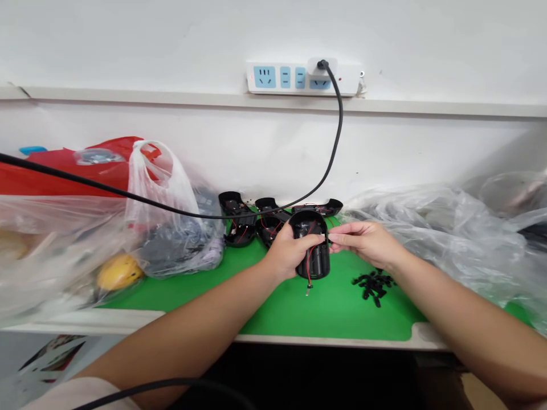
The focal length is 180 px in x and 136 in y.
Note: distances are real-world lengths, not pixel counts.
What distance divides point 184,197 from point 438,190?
525mm

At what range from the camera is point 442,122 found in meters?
0.309

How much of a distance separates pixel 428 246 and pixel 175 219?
420 mm

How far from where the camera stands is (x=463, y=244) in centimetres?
22.3

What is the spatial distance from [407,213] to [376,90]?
1.043 feet

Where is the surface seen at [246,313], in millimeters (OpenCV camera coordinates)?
(-34, 194, 252)

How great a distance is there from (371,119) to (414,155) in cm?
15.7

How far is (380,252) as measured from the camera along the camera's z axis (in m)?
0.239

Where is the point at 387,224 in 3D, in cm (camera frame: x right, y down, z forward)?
(22.1, 5.0, 31.6)

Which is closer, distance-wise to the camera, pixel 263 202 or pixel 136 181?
pixel 136 181

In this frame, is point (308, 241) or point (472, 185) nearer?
point (308, 241)

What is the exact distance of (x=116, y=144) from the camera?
449 mm

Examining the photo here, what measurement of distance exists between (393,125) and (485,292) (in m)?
0.412

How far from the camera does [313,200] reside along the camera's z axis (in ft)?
1.694

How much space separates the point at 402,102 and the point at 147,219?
0.514m

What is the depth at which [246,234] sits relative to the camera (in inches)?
16.99

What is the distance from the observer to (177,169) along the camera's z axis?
1.002 ft

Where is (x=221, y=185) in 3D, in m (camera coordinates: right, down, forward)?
(-0.141, -0.073, 0.541)

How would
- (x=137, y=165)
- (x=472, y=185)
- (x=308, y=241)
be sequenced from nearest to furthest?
(x=308, y=241)
(x=137, y=165)
(x=472, y=185)

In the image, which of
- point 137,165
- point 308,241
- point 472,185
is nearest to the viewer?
point 308,241

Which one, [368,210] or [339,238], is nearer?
[339,238]

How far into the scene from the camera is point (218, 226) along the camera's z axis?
0.406 m

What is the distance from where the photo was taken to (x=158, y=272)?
0.331 m
